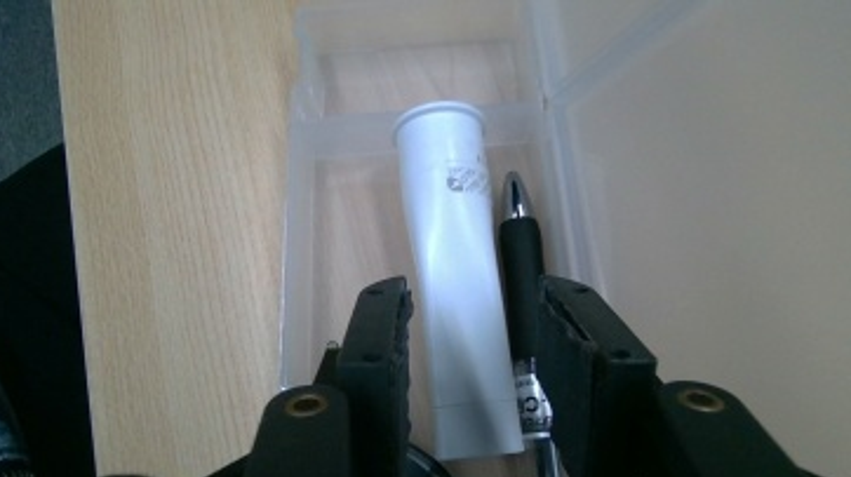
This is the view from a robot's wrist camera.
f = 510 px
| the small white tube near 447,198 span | 9 centimeters |
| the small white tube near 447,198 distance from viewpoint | 13 centimeters |
